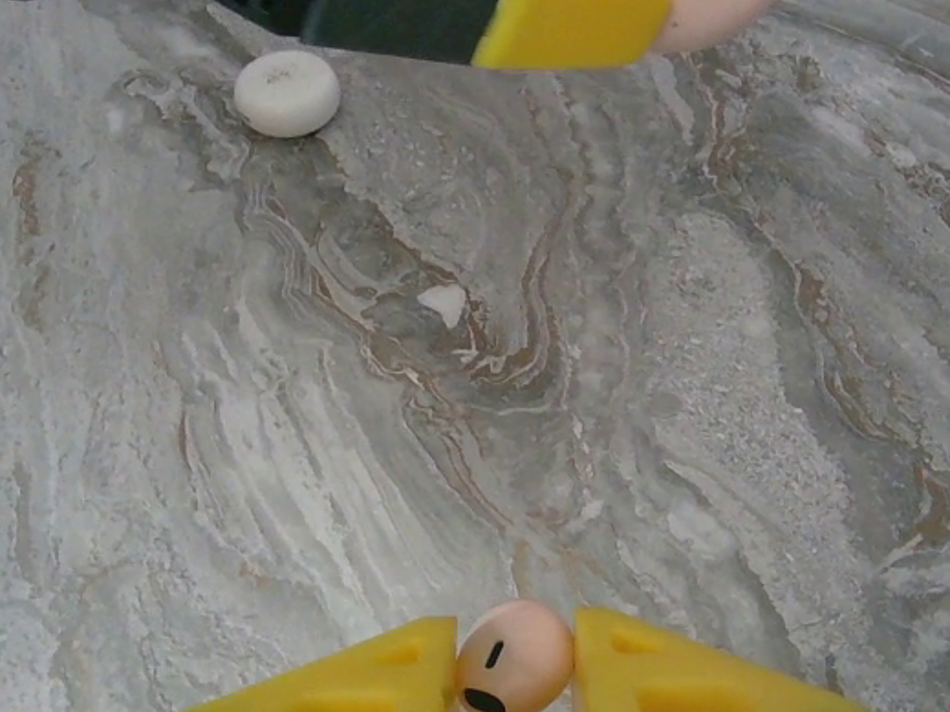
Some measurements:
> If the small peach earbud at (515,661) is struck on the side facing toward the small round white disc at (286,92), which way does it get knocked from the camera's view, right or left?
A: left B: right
B
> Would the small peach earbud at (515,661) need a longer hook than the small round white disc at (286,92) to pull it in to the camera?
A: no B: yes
A
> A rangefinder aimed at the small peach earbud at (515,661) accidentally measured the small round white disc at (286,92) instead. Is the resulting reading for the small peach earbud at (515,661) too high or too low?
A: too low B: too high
B
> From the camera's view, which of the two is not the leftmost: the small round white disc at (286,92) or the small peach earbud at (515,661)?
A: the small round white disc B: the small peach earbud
B
